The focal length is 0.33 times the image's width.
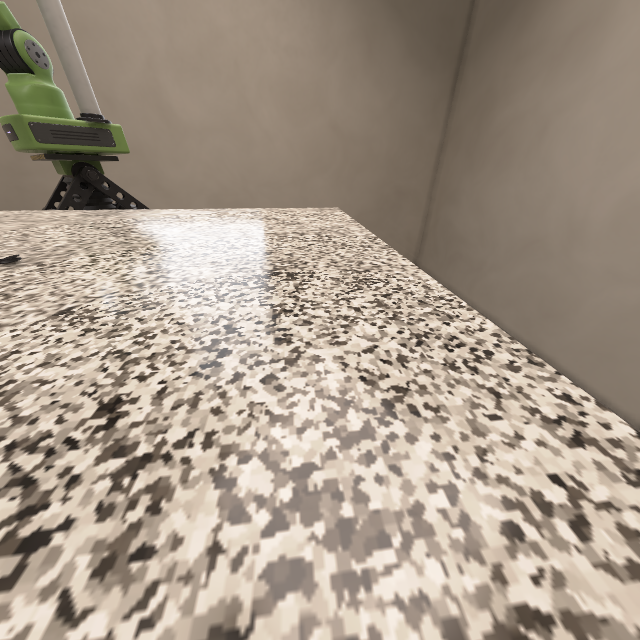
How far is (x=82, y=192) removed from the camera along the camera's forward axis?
0.836 m

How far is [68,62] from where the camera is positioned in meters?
0.684

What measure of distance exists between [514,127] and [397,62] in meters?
0.979

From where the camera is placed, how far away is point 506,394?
12.3cm

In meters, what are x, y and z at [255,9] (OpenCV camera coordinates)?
(-0.403, -1.938, 1.506)

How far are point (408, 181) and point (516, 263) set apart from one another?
1.197 meters

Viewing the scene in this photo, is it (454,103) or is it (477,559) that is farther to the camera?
(454,103)

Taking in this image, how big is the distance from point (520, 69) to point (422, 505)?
2.165 meters

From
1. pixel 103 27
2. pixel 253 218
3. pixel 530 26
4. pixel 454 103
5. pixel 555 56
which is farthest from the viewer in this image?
pixel 454 103

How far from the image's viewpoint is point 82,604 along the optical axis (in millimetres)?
63

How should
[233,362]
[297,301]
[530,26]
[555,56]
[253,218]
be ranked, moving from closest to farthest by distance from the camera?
[233,362], [297,301], [253,218], [555,56], [530,26]

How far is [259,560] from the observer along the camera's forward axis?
70 mm

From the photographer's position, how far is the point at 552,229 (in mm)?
1201

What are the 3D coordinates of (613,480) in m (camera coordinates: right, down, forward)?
(0.108, 0.059, 0.089)

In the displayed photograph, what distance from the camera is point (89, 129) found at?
74.9 centimetres

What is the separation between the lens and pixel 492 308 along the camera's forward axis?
1593 mm

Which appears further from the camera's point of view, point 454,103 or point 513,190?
point 454,103

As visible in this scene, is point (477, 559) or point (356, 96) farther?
point (356, 96)

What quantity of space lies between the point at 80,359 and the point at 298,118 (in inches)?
89.05

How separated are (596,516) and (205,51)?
8.196 ft

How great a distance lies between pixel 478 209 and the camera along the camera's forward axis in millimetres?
1663

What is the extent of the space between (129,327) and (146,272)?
0.396 feet

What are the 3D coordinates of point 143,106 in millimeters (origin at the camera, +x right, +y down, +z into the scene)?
(-1227, -1484, 1676)
